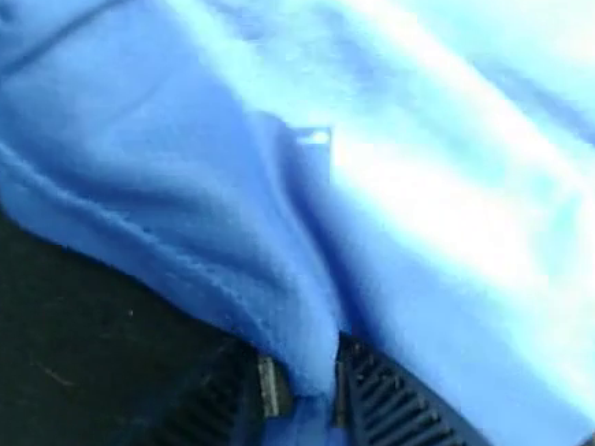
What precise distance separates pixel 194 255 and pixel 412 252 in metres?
0.04

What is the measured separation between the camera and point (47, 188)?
12.2 cm

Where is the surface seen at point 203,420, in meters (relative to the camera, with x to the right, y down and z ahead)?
(-0.015, 0.032, 0.099)

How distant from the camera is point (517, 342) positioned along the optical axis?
130mm

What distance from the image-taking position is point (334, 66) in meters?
0.12

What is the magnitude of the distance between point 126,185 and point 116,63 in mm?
22

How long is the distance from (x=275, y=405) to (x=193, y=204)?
42 millimetres

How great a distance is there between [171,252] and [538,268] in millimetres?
76

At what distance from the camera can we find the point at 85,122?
11.8 centimetres

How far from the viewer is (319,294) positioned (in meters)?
0.12

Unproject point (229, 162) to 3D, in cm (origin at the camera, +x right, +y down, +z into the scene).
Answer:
(-1.3, -1.2, 12.0)

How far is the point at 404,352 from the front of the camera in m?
0.13

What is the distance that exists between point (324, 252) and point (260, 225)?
0.01 metres

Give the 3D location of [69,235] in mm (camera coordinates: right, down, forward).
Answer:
(-46, 3, 128)

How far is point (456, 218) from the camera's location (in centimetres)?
12.7

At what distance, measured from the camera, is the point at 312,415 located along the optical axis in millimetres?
128

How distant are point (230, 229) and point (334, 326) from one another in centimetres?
2.9

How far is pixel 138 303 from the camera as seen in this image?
0.14 meters
